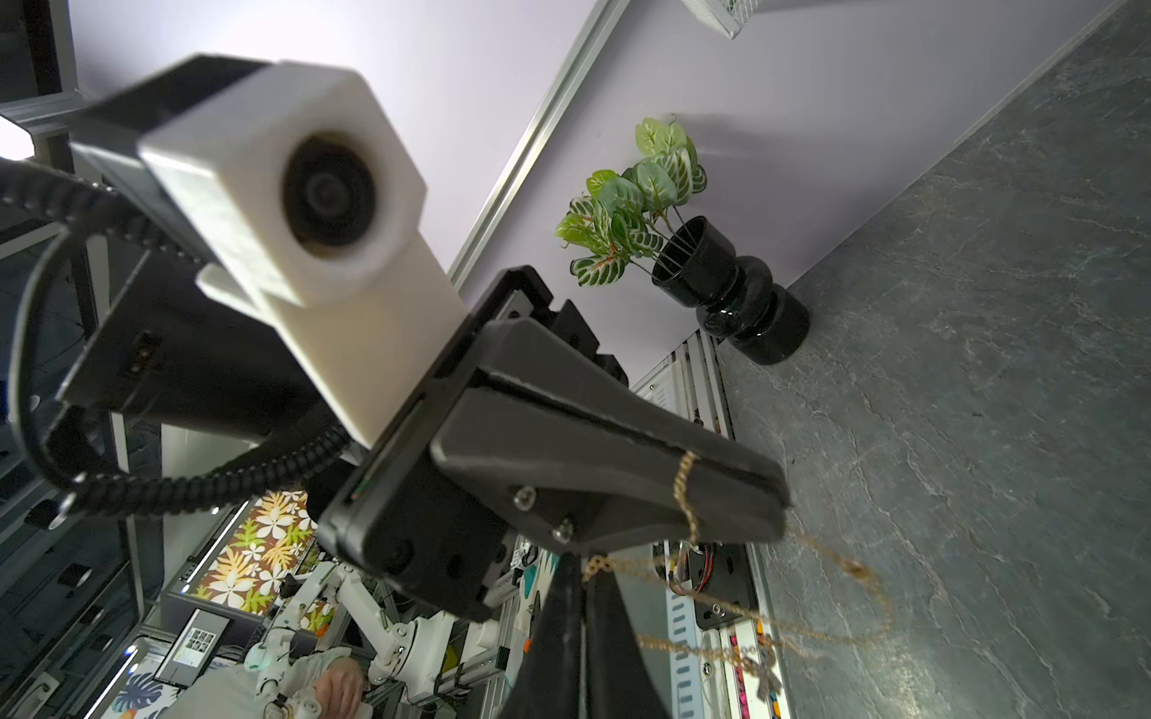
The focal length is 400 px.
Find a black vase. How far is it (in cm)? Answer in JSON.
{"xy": [749, 313], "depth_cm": 46.5}
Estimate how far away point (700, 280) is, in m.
0.450
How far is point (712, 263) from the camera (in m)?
0.444
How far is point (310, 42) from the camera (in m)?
0.481
